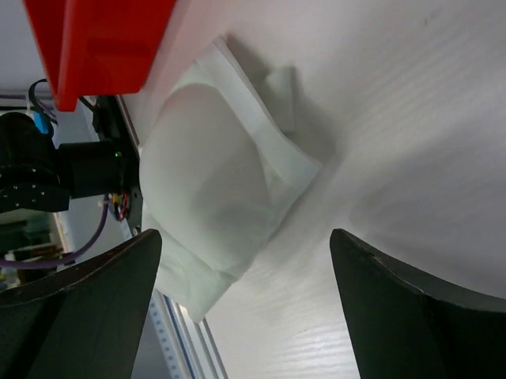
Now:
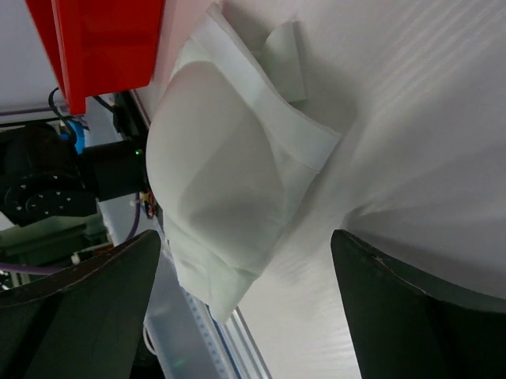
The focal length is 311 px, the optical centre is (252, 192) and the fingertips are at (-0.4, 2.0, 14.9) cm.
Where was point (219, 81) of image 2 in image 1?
[222, 106]
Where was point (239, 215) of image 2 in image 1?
[230, 224]
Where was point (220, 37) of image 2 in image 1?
[227, 69]
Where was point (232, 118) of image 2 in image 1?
[232, 140]
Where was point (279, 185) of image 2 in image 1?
[268, 201]
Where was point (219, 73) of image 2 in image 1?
[222, 98]
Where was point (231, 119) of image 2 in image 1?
[231, 141]
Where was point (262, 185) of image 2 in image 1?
[253, 200]
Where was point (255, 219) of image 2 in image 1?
[244, 228]
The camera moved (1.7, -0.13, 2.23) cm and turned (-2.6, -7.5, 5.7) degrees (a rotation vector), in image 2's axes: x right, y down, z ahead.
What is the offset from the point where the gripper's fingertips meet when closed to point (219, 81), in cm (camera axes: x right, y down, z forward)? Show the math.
In image 1: (222, 106)
Lens distortion: small
Corrected for the turn = (222, 106) rotated by (2.6, 7.5, -5.7) degrees = (253, 93)
Shift in x = 253 - 219 = 34 px
Pixels from centre = 253 - 252 = 1 px
Depth = (focal length * move right - pixels from centre * move ahead) / shift = (311 * 1.7 - 1 * 2.23) / 34 = (528.7 - 2.23) / 34 = 526.47 / 34 = 15.5 cm
Right of the camera = (x - centre x) * depth / focal length = (219 - 252) * 15.5 / 311 = -1.6 cm
Down from the camera = (y - centre y) * depth / focal length = (81 - 192) * 15.5 / 311 = -5.5 cm
From the fingertips = (right, down, depth) - fingertips = (-1.6, -5.5, 15.5) - (-0.4, 2.0, 14.9) = (-1.2, -7.5, 0.6) cm
Between the fingers? no
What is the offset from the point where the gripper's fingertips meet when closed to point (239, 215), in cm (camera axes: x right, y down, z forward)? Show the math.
In image 1: (230, 224)
Lens distortion: small
Corrected for the turn = (230, 224) rotated by (2.6, 7.5, -5.7) degrees = (273, 210)
Shift in x = 273 - 239 = 34 px
Pixels from centre = 273 - 252 = 21 px
Depth = (focal length * move right - pixels from centre * move ahead) / shift = (311 * 1.7 - 21 * 2.23) / 34 = (528.7 - 46.83) / 34 = 481.87 / 34 = 14.2 cm
Right of the camera = (x - centre x) * depth / focal length = (239 - 252) * 14.2 / 311 = -0.6 cm
Down from the camera = (y - centre y) * depth / focal length = (215 - 192) * 14.2 / 311 = 1.1 cm
From the fingertips = (right, down, depth) - fingertips = (-0.6, 1.1, 14.2) - (-0.4, 2.0, 14.9) = (-0.2, -0.9, -0.7) cm
Between the fingers? maybe
